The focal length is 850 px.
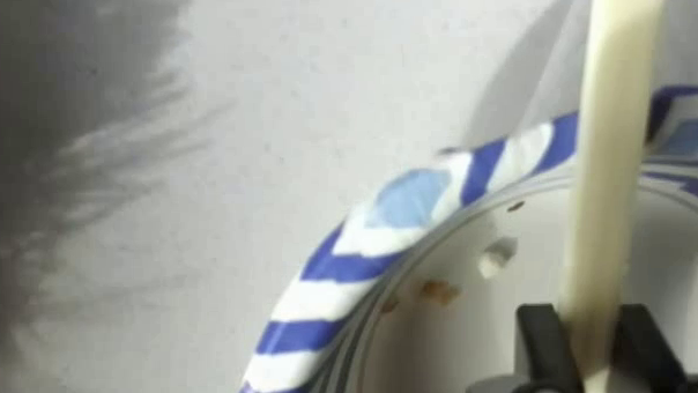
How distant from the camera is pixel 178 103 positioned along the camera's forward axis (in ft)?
0.551

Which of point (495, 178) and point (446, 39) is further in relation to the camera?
point (446, 39)

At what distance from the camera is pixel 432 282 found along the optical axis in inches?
7.27

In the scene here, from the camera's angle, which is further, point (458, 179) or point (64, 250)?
point (64, 250)

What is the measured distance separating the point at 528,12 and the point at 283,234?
66 mm

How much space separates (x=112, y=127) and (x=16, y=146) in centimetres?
1.8

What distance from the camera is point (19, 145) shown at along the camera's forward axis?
0.552 feet

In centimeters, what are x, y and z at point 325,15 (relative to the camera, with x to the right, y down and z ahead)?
(-0.4, -3.4, 16.5)

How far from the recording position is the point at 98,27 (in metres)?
0.163

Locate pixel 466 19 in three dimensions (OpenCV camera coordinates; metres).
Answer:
(0.023, -0.034, 0.167)

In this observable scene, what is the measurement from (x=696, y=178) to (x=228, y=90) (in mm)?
93

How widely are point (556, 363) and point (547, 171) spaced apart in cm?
3.5

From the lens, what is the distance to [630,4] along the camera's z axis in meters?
0.134

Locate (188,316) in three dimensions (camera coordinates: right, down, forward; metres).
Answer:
(-0.033, 0.025, 0.181)

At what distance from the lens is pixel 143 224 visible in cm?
17.5

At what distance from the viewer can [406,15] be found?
0.543 feet

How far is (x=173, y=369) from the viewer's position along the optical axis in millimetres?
185

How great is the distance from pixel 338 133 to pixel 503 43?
3.7cm

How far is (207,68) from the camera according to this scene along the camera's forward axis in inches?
6.55

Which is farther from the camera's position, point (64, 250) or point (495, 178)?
point (64, 250)

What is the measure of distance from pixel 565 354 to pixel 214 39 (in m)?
0.087
